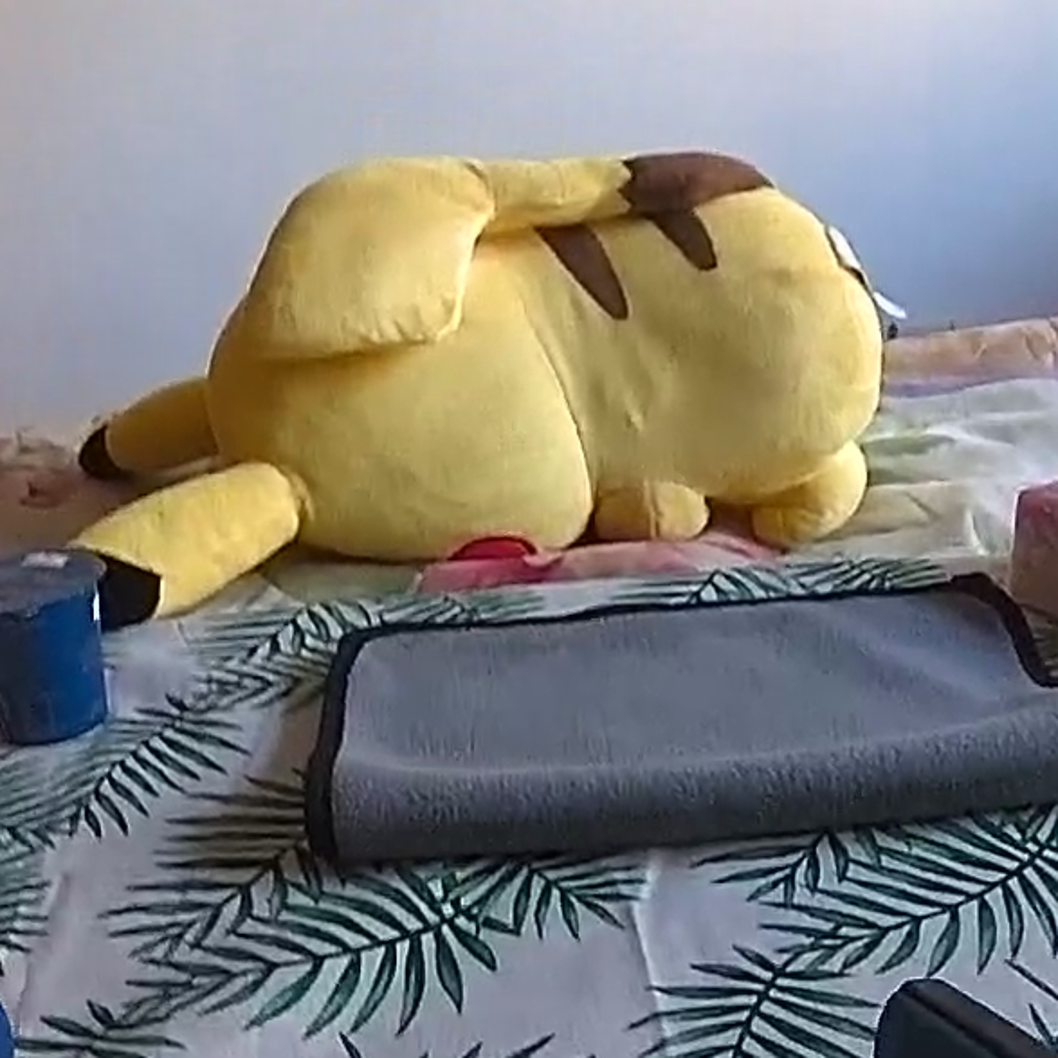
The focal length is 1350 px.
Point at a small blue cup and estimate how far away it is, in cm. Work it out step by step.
Position in the image: (24, 610)
Edge pixels: (24, 554), (29, 743)
Size in the image = sqrt((29 - 24)^2 + (743 - 554)^2) = 189 px
True size ≈ 7.8 cm
Distance from the camera = focal length * true size / size in the image = 1350 * 7.8 / 189 = 55.7 cm
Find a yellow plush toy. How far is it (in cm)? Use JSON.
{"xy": [545, 348], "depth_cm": 70.1}
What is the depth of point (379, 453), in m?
0.683
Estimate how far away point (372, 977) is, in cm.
38.7
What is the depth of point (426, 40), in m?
1.535
